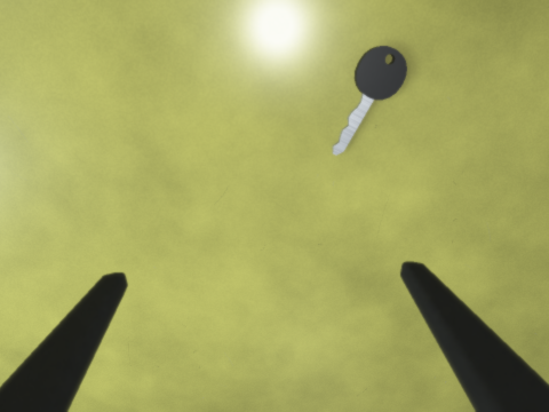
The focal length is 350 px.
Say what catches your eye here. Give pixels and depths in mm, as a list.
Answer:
- key (373, 86): 148 mm

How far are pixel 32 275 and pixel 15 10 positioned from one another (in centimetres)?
12.2

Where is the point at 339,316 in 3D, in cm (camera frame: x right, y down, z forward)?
(3.7, 6.3, 20.2)

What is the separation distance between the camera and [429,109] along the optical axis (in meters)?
0.156

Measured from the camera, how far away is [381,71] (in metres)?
0.145

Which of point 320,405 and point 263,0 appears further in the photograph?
point 320,405

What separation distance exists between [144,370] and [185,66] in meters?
0.175

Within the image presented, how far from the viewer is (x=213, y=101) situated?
150 mm

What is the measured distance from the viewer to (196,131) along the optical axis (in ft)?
0.506

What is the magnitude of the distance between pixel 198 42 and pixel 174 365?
178 millimetres

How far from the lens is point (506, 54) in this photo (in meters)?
0.149

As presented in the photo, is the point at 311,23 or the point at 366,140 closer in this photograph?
the point at 311,23

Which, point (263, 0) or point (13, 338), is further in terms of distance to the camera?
point (13, 338)

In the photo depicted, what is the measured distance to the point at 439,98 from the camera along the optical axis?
0.155m

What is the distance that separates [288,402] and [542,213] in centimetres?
18.5

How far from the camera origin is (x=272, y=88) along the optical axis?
149 millimetres

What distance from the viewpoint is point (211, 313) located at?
196 millimetres

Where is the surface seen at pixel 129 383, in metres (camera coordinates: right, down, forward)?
(-0.089, 0.109, 0.215)
